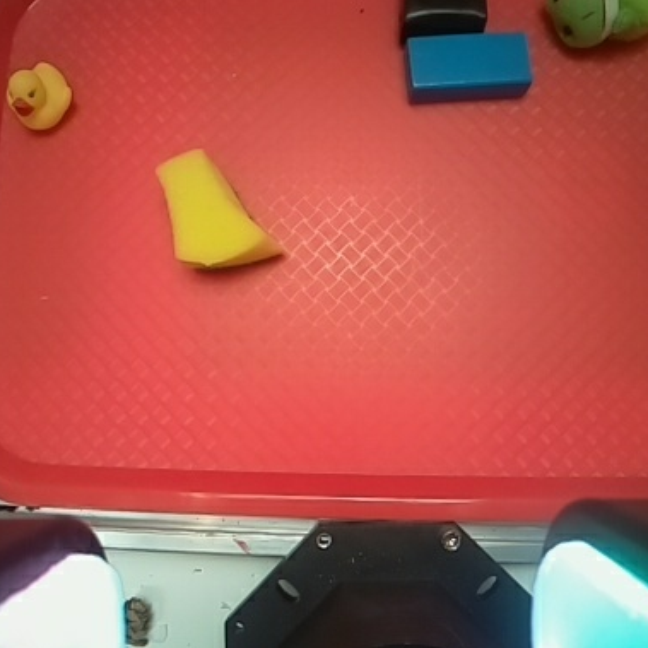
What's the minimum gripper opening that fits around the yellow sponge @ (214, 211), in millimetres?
I'd put it at 38 mm.
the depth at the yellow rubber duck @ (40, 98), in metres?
Depth: 0.282 m.
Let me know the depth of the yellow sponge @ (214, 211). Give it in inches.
10.3 in or so.
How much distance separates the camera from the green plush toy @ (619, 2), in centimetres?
Depth: 26.4 cm.
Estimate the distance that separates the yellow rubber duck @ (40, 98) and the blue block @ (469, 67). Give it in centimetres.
Roughly 22.0 cm in a straight line.
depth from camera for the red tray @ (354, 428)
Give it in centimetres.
I'd say 27.9 cm.
